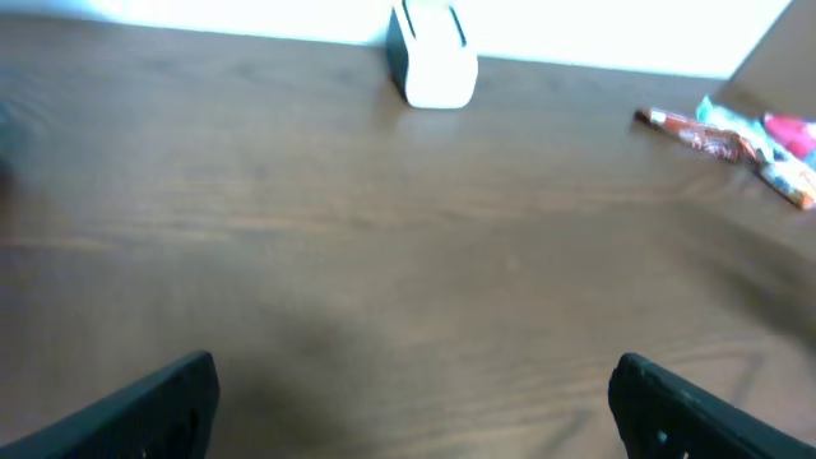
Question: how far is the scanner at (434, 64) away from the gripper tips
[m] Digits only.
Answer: 0.422

